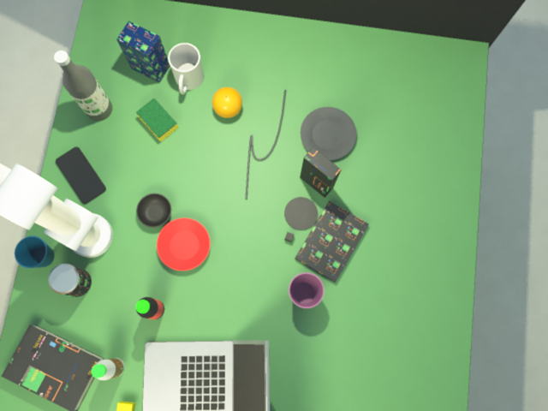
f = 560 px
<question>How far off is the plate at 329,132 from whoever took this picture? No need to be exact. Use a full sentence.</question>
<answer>The scene depth at the plate at 329,132 is 5 ft.</answer>
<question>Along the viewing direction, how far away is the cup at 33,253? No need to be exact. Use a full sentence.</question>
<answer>The cup at 33,253 sits 5 ft from the camera.</answer>
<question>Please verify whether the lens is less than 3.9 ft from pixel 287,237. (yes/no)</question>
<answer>no</answer>
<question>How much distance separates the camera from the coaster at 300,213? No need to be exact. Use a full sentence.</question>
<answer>From the lens, the coaster at 300,213 is about 5 ft away.</answer>
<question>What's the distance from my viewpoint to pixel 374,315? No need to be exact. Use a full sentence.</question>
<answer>As far as I can tell, pixel 374,315 is 5 ft from the camera.</answer>
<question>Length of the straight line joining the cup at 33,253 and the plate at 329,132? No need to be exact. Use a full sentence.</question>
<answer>A string stretched from the cup at 33,253 to the plate at 329,132 would measure 3 ft.</answer>
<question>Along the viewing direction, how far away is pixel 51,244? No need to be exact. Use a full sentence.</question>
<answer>Relative to the camera, pixel 51,244 sits at a depth of 5 ft.</answer>
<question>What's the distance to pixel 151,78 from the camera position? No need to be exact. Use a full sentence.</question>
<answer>The depth of pixel 151,78 is 5 ft.</answer>
